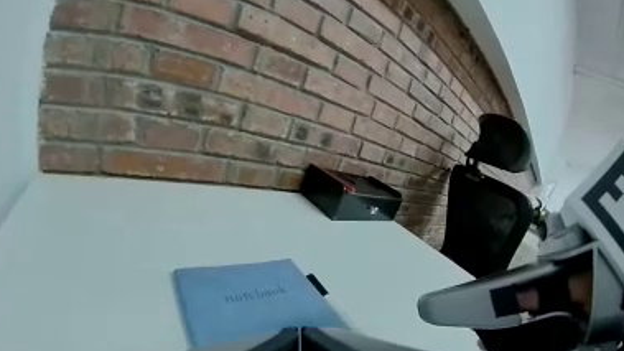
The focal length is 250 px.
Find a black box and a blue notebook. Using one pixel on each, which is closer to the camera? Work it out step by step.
Black box: at (341, 196), depth ≈ 51.9 cm
Blue notebook: at (231, 302), depth ≈ 23.3 cm
Depths: 23.3 < 51.9
Closer: blue notebook
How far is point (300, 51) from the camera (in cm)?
46.6
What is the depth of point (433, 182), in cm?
102.6
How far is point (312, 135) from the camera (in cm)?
58.0
